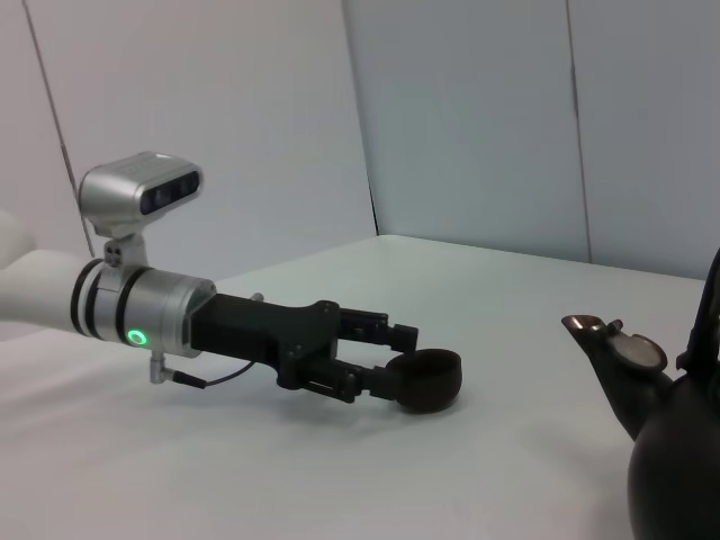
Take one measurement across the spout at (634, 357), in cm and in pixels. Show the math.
Physical size ≈ 2.7 cm
Endpoints: (598, 378), (656, 345)
Size in the image = √((656 - 598)² + (378 - 345)²) = 67 px
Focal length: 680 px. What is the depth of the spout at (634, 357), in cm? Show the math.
Depth = focal length · physical size / size in the image = 680 · 2.7 / 67 = 27.4 cm
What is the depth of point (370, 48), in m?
0.927
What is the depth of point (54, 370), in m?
0.652
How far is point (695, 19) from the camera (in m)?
0.559
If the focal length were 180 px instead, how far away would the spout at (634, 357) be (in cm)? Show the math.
Depth = focal length · physical size / size in the image = 180 · 2.7 / 67 = 7.3 cm
